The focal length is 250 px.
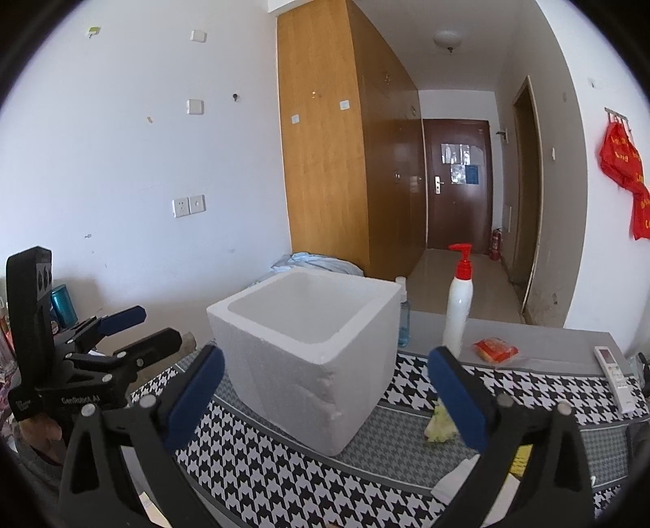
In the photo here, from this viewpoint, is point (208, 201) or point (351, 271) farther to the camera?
point (351, 271)

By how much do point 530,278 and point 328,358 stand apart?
218.2 centimetres

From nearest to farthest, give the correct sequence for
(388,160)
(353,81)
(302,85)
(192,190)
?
(192,190) → (353,81) → (302,85) → (388,160)

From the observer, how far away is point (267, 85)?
4.182 feet

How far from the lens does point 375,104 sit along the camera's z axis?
136.6 cm

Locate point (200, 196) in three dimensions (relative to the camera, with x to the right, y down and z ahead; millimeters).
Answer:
(-624, -402, 1093)

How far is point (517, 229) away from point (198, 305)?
116.30 inches

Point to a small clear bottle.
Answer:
[401, 320]

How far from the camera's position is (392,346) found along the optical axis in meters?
0.311

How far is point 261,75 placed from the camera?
1206 millimetres

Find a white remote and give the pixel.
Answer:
[613, 377]

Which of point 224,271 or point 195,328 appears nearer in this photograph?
point 195,328

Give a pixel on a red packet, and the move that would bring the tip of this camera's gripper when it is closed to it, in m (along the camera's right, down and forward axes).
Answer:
(495, 349), offset (0.294, 0.089, 0.216)

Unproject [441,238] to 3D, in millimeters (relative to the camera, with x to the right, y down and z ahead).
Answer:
(1785, -590, 3512)

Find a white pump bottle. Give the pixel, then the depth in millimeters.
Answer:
[456,312], 336 millimeters

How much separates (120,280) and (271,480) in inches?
40.23

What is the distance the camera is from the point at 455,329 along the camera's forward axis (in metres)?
0.344

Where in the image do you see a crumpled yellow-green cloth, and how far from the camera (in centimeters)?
(440,425), 23.4 centimeters

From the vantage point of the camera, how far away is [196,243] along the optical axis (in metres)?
1.119

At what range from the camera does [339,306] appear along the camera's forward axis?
0.355 metres

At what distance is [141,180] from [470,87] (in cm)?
403.4

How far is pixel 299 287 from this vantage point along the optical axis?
38.0 cm
